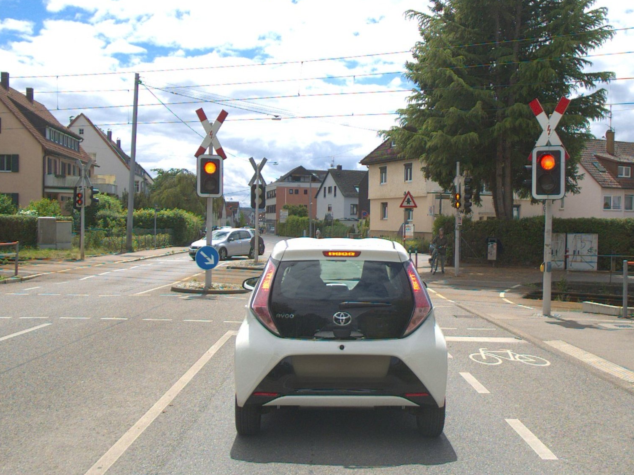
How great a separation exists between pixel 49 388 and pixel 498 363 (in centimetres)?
506

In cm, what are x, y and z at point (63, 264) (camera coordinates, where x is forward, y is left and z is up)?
(2830, 1037, -106)

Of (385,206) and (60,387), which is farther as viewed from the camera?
(385,206)

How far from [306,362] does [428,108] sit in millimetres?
23879

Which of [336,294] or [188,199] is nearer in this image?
[336,294]

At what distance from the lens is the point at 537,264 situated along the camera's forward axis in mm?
27150

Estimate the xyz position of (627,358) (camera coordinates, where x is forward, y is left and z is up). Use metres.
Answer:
(8.43, -3.89, -1.45)

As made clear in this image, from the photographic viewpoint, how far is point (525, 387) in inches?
280

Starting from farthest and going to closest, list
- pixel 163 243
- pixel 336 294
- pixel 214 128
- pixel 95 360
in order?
pixel 163 243 → pixel 214 128 → pixel 95 360 → pixel 336 294

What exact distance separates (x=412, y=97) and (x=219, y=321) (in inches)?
709

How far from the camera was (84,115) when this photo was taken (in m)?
80.0

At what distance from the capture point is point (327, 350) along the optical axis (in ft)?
16.1

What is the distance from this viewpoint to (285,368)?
4.92 meters

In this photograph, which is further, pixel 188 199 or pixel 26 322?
pixel 188 199

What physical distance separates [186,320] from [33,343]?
289 cm

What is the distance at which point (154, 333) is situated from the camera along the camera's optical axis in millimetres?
10344

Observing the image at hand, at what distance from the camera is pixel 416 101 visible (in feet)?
89.3

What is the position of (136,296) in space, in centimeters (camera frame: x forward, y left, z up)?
(1567, 411, -129)

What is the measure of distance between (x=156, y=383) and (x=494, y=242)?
2239 cm

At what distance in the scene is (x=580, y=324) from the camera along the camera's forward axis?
1201 centimetres

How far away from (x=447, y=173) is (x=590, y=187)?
120 ft

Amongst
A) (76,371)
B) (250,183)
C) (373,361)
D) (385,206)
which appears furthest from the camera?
(385,206)

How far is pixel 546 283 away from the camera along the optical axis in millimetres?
22910
